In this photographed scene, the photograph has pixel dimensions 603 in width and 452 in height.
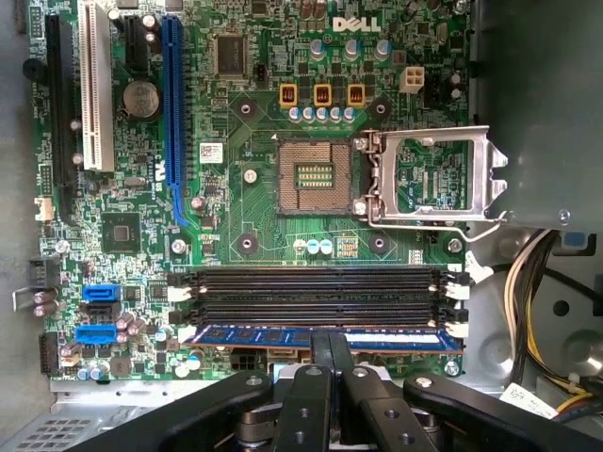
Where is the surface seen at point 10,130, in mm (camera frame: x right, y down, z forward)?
(-156, -53, 198)

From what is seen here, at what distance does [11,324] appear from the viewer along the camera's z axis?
199 mm

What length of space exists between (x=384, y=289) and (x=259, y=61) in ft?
0.48

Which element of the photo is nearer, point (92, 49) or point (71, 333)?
point (92, 49)

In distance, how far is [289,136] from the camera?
20.9 cm

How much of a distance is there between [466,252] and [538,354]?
7.2cm

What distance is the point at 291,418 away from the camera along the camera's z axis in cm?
8.5

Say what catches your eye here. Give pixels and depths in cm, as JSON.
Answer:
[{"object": "open processor socket", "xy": [313, 176], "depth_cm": 21.0}, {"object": "white clips", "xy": [455, 291], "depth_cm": 19.8}, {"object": "ram", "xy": [284, 336], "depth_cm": 19.2}, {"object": "green motherboard", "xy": [246, 216], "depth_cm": 21.2}]

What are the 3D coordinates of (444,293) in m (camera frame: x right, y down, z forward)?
(0.077, 0.034, 0.202)

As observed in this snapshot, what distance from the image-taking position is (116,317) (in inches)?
8.43

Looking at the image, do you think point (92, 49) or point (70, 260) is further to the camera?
point (70, 260)

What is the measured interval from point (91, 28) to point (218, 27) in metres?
0.06

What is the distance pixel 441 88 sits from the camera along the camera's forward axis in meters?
0.21

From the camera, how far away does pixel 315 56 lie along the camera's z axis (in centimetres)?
20.4

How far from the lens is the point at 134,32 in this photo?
0.20 metres

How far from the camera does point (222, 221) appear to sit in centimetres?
21.2

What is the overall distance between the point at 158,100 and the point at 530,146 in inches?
7.41
